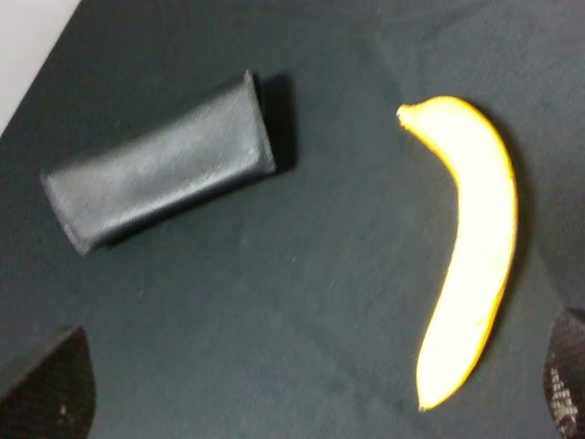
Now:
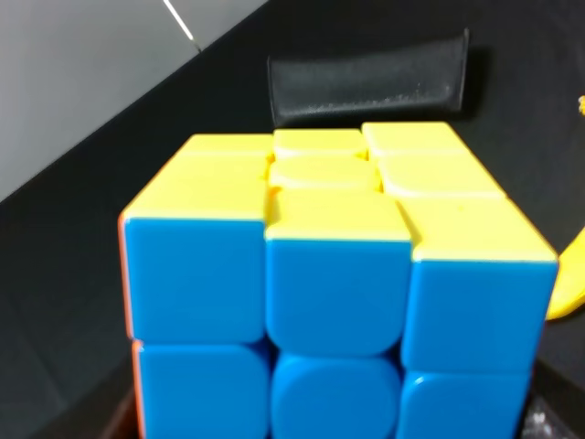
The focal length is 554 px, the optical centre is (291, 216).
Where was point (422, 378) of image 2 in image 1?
out of view
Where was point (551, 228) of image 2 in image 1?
[413, 276]
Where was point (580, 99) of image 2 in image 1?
[399, 111]
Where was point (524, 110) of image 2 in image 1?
[344, 141]
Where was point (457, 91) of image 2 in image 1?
[263, 150]
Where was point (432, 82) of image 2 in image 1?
[233, 147]
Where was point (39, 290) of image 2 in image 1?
out of view
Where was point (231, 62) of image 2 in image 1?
[15, 173]
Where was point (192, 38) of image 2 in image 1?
out of view
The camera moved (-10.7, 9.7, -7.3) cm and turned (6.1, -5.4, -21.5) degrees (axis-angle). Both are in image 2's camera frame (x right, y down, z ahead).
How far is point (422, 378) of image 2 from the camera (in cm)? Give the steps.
In image 1: out of view, so can't triangulate
Depth ≈ 7.5 cm
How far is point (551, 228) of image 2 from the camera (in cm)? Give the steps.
In image 1: (413, 276)
Lens distortion: small
Corrected for the turn = (413, 276) rotated by (-6.1, 5.4, 21.5) degrees = (428, 390)
Disparity in y = 390 − 228 = 162 px
Pixels from centre = 390 − 216 = 174 px
Depth = (focal length × move down − pixels from centre × move ahead) / disparity = (554 × 9.7 − 174 × (-7.3)) / 162 = (5373.8 − (-1270.2)) / 162 = 6644 / 162 = 41.0 cm
